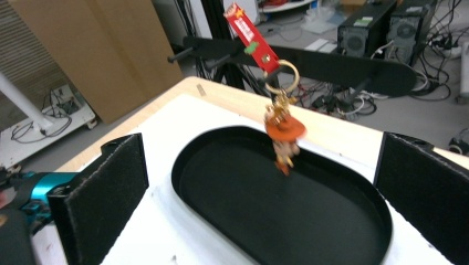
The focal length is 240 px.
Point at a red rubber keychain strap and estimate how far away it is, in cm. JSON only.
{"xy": [258, 49], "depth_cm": 21.5}
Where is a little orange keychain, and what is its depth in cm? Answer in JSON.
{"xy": [285, 129], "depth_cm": 23.2}
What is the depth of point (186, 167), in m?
0.392
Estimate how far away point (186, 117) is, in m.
0.507
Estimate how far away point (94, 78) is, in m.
1.640
